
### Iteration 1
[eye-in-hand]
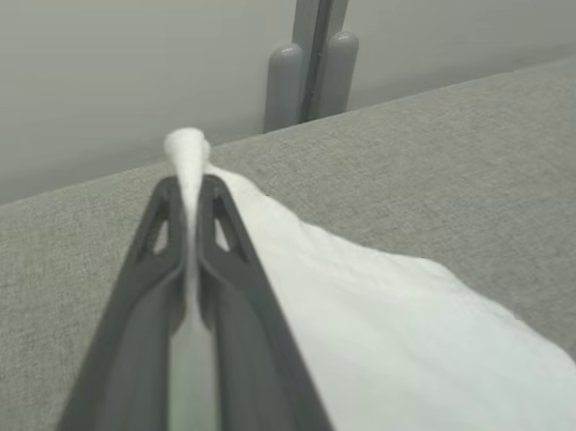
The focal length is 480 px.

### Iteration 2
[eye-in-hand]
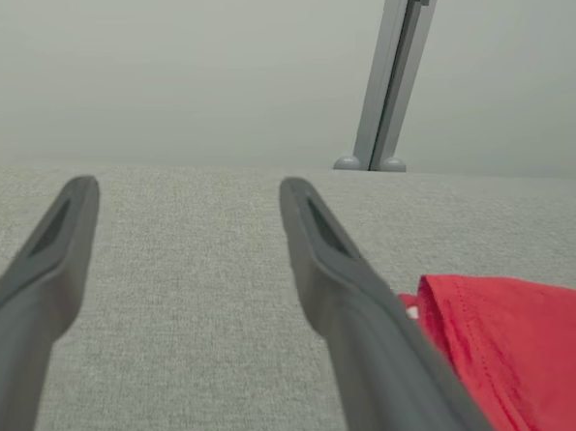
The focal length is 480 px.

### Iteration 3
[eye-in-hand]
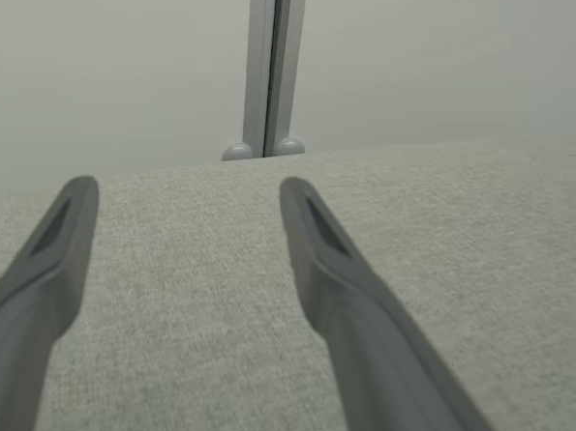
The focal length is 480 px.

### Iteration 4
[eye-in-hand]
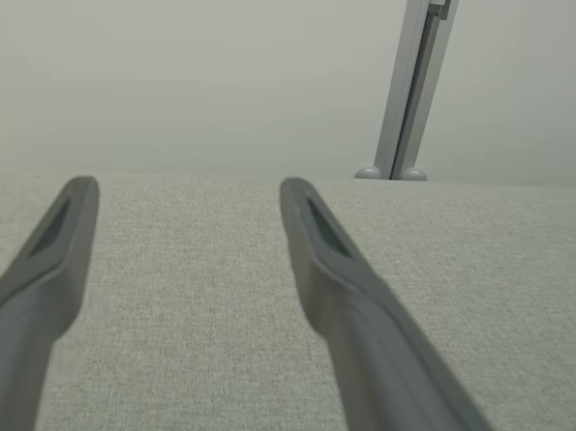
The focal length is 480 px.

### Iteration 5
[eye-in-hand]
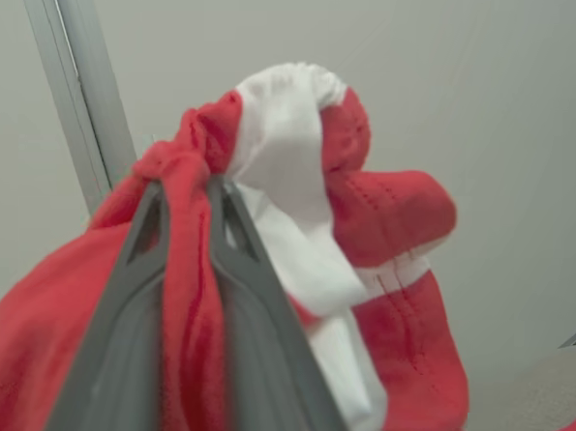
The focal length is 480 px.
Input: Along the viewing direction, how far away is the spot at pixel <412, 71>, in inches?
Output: 27.1 inches
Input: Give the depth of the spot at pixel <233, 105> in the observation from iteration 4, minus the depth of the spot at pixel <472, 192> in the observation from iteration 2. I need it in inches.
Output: 10.2 inches
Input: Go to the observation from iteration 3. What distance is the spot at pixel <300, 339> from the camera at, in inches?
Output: 6.3 inches
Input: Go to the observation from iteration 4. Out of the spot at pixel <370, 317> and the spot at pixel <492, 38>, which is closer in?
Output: the spot at pixel <370, 317>
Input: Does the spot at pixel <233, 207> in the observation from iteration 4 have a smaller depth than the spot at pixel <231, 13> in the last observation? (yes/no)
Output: yes
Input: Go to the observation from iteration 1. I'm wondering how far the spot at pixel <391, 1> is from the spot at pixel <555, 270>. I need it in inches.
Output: 15.6 inches
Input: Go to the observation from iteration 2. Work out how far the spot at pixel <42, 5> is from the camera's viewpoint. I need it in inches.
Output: 21.8 inches
